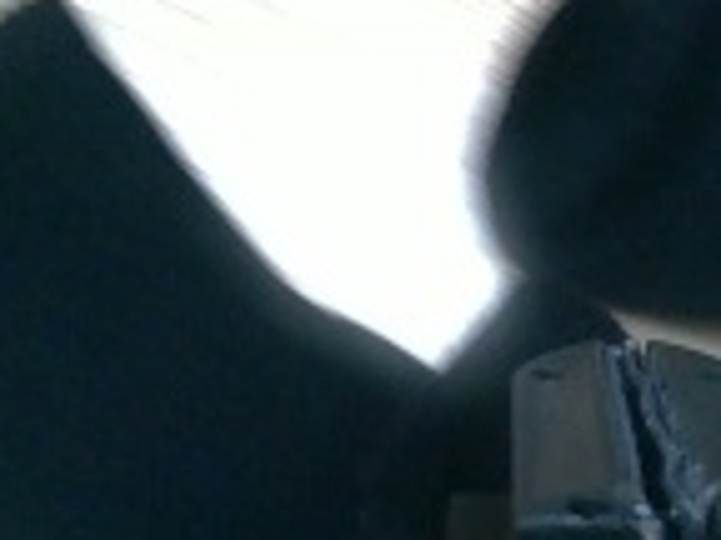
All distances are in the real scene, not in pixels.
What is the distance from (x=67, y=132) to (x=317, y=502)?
90 mm

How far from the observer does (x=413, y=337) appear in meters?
0.18

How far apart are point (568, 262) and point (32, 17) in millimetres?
123

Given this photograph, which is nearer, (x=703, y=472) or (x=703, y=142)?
(x=703, y=472)

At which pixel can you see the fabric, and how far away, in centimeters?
[77, 467], 17.6 centimeters

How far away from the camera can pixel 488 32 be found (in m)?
0.21

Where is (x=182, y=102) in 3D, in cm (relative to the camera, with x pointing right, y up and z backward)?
(-3.2, 3.1, -21.5)

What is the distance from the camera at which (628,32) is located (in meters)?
0.18

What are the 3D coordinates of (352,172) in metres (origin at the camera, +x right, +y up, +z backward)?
(-0.001, 0.017, -0.198)

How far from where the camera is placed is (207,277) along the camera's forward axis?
19.1cm

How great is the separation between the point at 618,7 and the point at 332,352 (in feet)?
0.25

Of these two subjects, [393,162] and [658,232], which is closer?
[658,232]

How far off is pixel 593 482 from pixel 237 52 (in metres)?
0.15

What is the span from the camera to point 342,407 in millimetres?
172

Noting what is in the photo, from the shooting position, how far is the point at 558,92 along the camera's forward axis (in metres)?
0.18

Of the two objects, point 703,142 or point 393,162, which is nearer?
point 703,142

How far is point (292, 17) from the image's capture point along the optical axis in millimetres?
221

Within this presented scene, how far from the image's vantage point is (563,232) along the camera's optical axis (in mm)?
176
